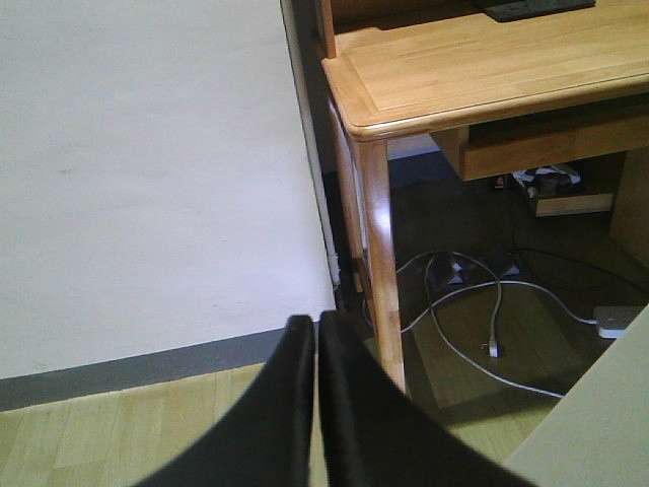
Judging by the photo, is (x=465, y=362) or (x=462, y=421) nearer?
(x=462, y=421)

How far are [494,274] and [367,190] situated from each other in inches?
34.92

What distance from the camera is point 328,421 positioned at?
0.090m

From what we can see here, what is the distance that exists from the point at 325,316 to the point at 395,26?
0.954 metres

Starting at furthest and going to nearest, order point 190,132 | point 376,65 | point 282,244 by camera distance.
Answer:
point 282,244
point 190,132
point 376,65

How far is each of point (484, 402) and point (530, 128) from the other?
2.303 feet

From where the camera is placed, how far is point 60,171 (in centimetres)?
93.6

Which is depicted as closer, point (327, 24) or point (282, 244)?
point (327, 24)

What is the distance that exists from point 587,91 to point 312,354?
657 millimetres

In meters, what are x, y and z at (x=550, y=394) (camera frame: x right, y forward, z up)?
(0.520, 1.120, -0.381)

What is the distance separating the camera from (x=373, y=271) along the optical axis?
31.93 inches

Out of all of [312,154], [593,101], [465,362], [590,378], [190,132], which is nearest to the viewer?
[590,378]

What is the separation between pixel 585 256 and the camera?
145.5 centimetres

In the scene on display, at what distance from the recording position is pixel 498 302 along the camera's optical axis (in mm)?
1360

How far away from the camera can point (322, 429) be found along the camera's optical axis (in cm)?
10.2

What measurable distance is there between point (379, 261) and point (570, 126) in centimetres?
32.5

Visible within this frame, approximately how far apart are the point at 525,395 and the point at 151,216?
0.899 metres

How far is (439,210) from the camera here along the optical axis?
1745mm

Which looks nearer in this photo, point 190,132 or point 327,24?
point 327,24

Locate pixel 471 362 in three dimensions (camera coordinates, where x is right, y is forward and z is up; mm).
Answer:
(378, 1219, -340)

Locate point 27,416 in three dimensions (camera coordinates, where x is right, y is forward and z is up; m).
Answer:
(-0.717, 1.266, -0.488)

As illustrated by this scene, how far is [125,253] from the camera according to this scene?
1056 mm

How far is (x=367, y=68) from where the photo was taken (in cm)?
80.8
